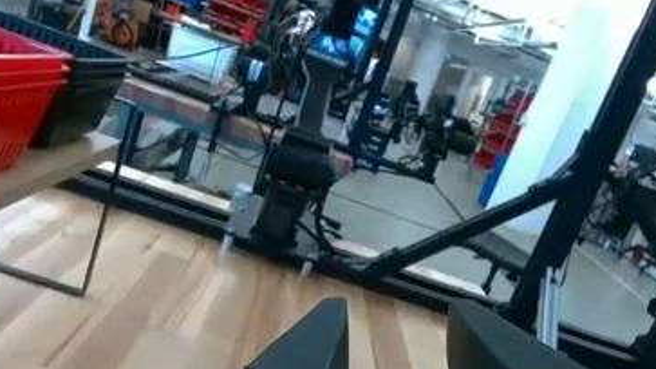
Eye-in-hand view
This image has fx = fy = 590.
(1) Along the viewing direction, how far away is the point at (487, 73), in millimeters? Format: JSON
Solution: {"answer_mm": 4351}
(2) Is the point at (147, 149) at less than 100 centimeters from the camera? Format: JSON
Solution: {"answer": false}
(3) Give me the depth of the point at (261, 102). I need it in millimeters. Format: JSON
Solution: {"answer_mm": 1968}
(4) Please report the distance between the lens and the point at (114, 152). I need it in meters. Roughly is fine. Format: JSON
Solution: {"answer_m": 0.50}
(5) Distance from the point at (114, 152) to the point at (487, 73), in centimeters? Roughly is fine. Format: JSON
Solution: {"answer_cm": 416}
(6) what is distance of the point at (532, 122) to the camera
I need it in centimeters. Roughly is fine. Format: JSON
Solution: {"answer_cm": 407}
